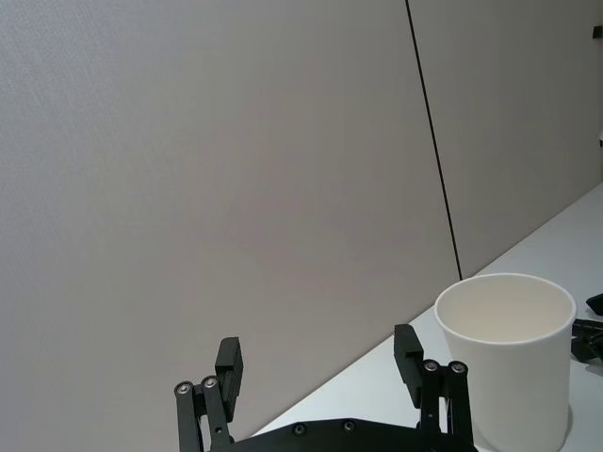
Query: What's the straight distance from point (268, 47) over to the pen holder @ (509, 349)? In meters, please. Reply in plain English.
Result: From point (268, 47) to the pen holder @ (509, 349) it is 0.29 m.
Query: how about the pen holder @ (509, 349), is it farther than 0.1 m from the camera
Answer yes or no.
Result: yes
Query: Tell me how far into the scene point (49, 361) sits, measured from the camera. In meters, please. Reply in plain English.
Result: The camera is separated from point (49, 361) by 0.26 m.
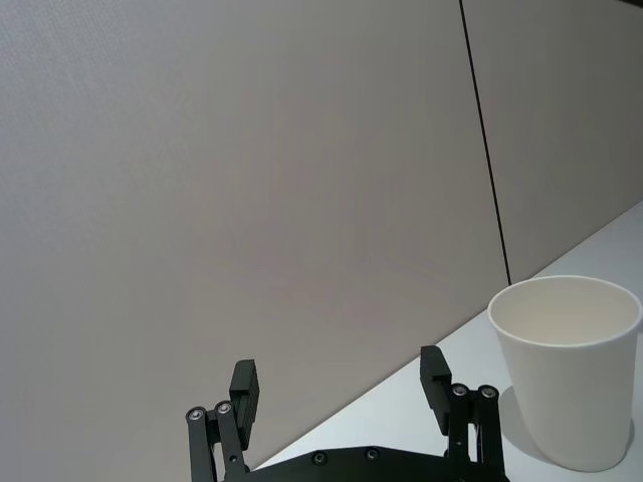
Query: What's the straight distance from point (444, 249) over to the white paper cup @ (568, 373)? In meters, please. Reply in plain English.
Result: From point (444, 249) to the white paper cup @ (568, 373) it is 0.21 m.
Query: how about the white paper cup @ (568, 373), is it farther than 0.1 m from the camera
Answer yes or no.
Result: yes
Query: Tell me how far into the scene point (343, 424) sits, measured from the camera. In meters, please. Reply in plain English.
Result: The camera is separated from point (343, 424) by 0.37 m.
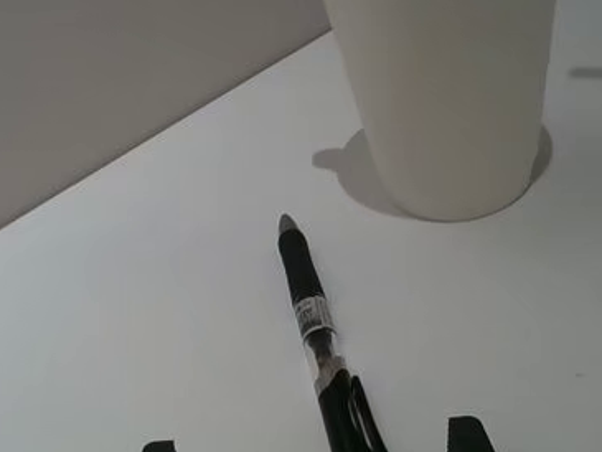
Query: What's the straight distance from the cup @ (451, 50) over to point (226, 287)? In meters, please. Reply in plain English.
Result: From the cup @ (451, 50) to point (226, 287) it is 0.12 m.
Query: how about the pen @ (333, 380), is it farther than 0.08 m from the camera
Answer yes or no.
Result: yes
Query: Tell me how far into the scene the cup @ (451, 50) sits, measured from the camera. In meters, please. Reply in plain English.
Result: The camera is separated from the cup @ (451, 50) by 0.20 m.
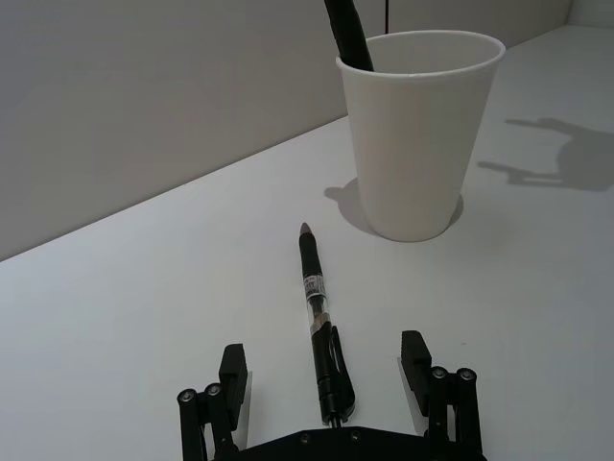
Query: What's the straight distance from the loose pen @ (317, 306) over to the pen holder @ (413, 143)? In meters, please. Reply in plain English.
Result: From the loose pen @ (317, 306) to the pen holder @ (413, 143) it is 0.10 m.
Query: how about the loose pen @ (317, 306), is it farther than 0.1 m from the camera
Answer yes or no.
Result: yes
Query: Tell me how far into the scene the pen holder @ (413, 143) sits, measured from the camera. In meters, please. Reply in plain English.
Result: The camera is separated from the pen holder @ (413, 143) by 0.20 m.
